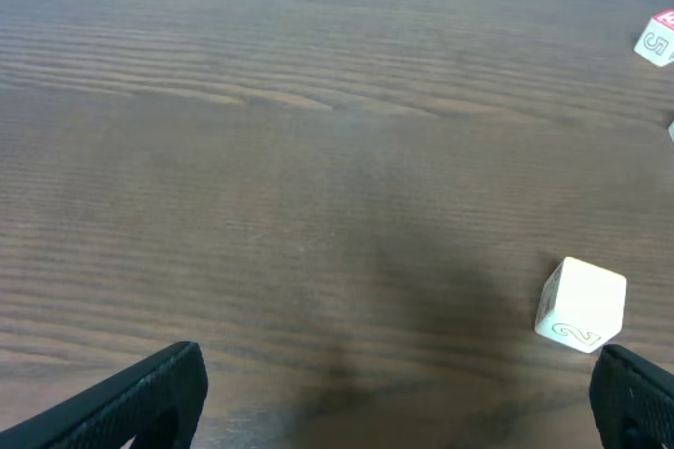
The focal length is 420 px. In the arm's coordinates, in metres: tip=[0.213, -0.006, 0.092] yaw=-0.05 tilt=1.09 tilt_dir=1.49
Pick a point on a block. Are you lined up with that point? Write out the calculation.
Block: pixel (583, 291)
Going straight down, the gripper lands at: (374, 439)
Offset right in the image ≈ 0.090 m
Offset up in the image ≈ 0.058 m
Image right, in the arm's axes = (cos(yaw), sin(yaw)) = (cos(-0.05), sin(-0.05)) = (0.999, -0.050)
Image up, in the arm's axes = (-sin(yaw), cos(yaw)) = (0.050, 0.999)
Move = offset right * image right + offset up * image up = 0.090 * (0.999, -0.050) + 0.058 * (0.050, 0.999) = (0.093, 0.053) m
Goal = tip + move = (0.213, -0.006) + (0.093, 0.053) = (0.306, 0.047) m
Distance to move = sqrt(0.093^2 + 0.053^2) = 0.107 m
Lined up (within 0.02 m)? 0.107 >= 0.02, so no
